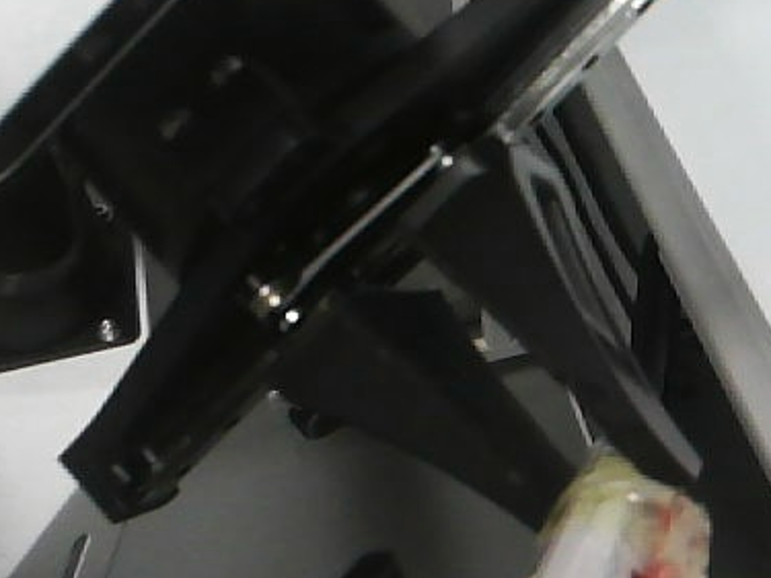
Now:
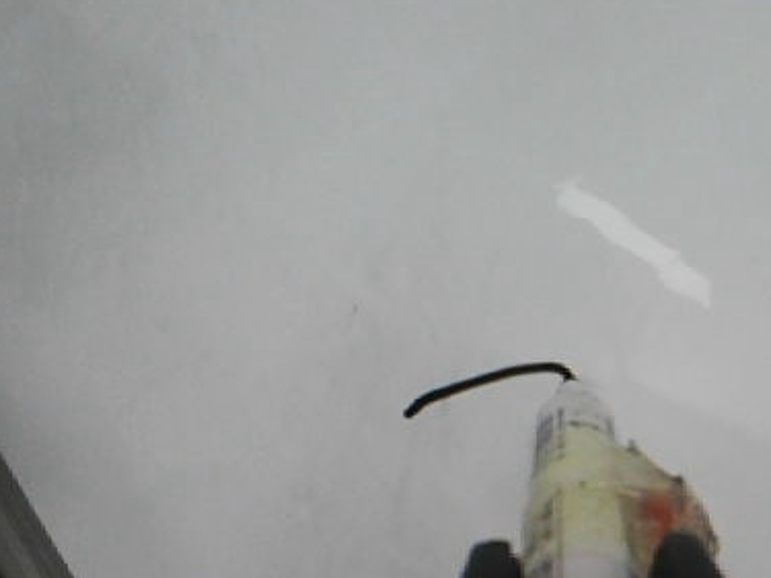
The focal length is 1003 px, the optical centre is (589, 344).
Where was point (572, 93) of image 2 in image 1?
out of view
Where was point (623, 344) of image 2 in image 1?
out of view
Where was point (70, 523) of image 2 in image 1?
[759, 230]
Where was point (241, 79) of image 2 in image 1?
out of view
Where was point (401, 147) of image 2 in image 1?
out of view
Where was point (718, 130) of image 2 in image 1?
out of view
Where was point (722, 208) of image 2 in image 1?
out of view
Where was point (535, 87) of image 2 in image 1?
out of view
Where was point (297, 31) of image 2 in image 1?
out of view
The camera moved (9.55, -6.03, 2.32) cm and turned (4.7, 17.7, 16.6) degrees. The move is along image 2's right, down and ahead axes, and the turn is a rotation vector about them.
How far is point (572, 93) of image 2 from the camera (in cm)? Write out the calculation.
In image 1: out of view, so can't triangulate
Estimated depth ~ 21.5 cm
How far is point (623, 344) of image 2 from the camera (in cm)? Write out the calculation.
In image 1: out of view, so can't triangulate
Estimated depth ~ 20.0 cm
